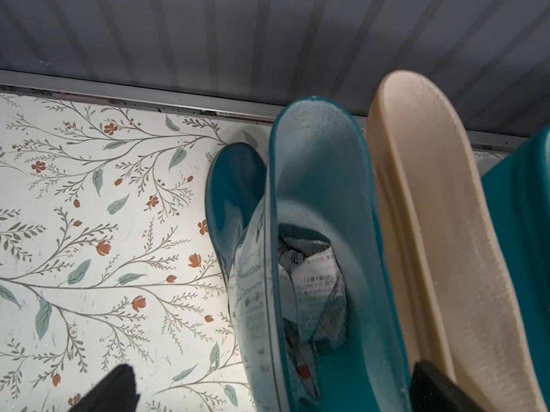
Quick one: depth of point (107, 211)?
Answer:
~37.1 centimetres.
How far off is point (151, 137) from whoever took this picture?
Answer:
~40.4 centimetres.
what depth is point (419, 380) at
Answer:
~9.1 centimetres.
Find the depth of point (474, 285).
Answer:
~13.7 centimetres.
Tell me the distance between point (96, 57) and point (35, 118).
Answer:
~10.6 centimetres.
